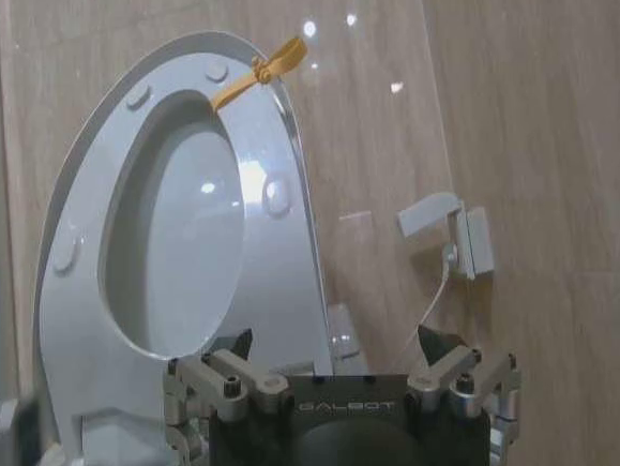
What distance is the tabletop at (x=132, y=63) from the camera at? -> Can't see any tabletop
Estimate how far from the lens pixel (x=32, y=139) is. -> 862 mm
What distance is pixel (x=60, y=412) from the camera at? -> 422 mm
